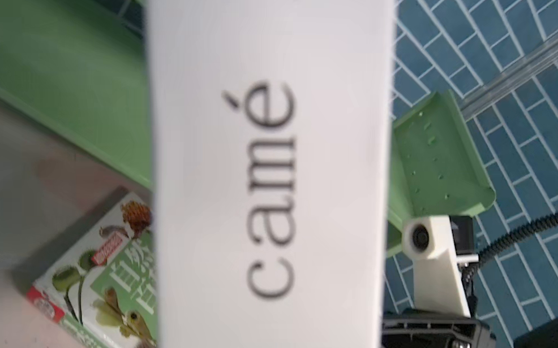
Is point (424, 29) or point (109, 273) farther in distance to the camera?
point (424, 29)

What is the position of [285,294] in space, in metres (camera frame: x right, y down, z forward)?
(0.001, 0.016, 0.051)

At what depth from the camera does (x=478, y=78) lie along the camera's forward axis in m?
0.90

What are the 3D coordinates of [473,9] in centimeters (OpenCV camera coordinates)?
(34.0, -25.9, 74.0)

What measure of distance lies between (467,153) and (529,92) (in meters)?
0.51

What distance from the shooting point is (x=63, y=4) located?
44.3 cm

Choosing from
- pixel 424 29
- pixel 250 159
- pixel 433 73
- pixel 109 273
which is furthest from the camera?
pixel 433 73

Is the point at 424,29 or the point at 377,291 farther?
the point at 424,29

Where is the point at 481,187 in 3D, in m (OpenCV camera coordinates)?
(0.226, 0.019, 0.438)

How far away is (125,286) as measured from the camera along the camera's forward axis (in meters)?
0.42

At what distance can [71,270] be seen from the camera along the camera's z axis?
381mm

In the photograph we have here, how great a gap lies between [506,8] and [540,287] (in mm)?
496

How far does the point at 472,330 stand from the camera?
23.1 centimetres

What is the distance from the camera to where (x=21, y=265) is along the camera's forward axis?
38.0 centimetres

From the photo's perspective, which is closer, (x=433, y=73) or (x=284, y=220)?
(x=284, y=220)

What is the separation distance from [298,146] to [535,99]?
983 millimetres

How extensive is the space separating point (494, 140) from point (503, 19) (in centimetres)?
23.7

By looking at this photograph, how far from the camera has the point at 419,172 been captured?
0.53m

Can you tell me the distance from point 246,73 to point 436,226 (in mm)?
269

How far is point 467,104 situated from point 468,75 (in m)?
0.07

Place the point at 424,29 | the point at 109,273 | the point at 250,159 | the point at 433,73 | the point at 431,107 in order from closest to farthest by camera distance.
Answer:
1. the point at 250,159
2. the point at 109,273
3. the point at 431,107
4. the point at 424,29
5. the point at 433,73

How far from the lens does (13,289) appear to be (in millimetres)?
362

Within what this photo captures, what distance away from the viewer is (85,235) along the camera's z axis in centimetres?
41.6
